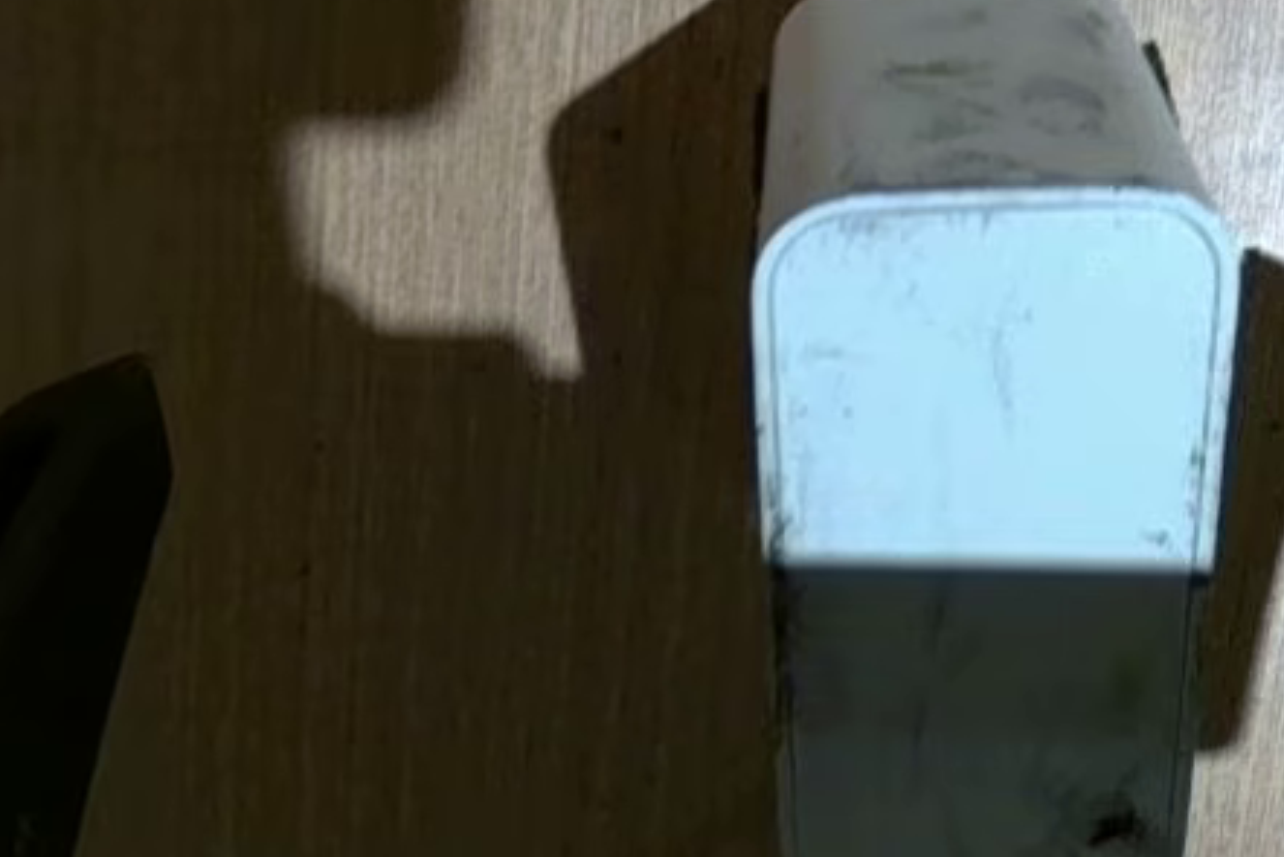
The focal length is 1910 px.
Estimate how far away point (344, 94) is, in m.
0.161
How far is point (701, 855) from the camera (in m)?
0.175
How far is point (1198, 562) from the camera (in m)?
0.114
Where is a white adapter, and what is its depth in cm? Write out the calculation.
Pixel: (1006, 260)
Edge pixels: (759, 453), (1221, 453)
Size in the image = 1221 − 759 = 462 px
Actual size ≈ 2.7 cm
Distance = focal length × actual size / size in the image = 1910 × 2.7 / 462 = 11.2 cm
